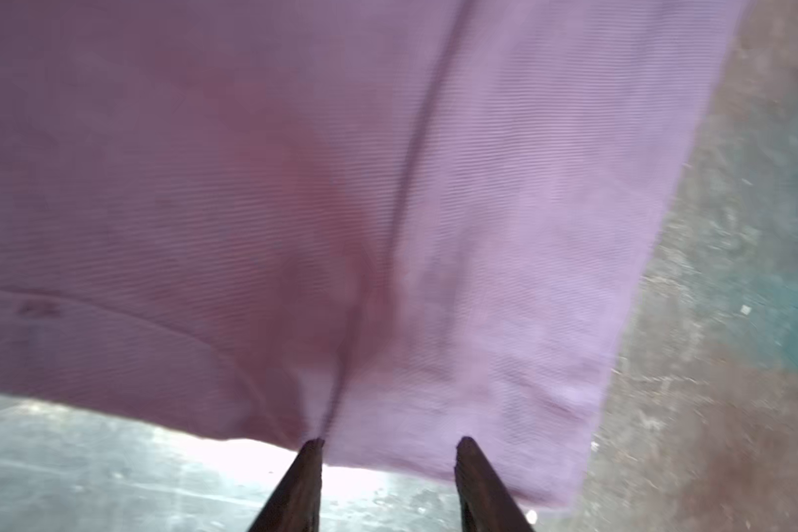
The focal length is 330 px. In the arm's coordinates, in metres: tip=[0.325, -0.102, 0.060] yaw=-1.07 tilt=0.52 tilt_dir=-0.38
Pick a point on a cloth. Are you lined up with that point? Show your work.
Cloth: at (292, 205)
Spot straight below the gripper: (342, 379)
Gap right in the image ≈ -0.018 m
Gap up in the image ≈ 0.067 m
Image right, in the arm's axes = (cos(yaw), sin(yaw)) = (cos(-1.07), sin(-1.07)) = (0.480, -0.877)
Image up, in the arm's axes = (-sin(yaw), cos(yaw)) = (0.877, 0.480)
Move = gap right × image right + gap up × image up = -0.018 × (0.480, -0.877) + 0.067 × (0.877, 0.480) = (0.050, 0.048) m
New position = tip + move = (0.325, -0.102) + (0.050, 0.048) = (0.375, -0.054) m
Length of the move = √(0.050² + 0.048²) = 0.069 m
Lined up (within 0.02 m)? 0.069 ≥ 0.02, so no
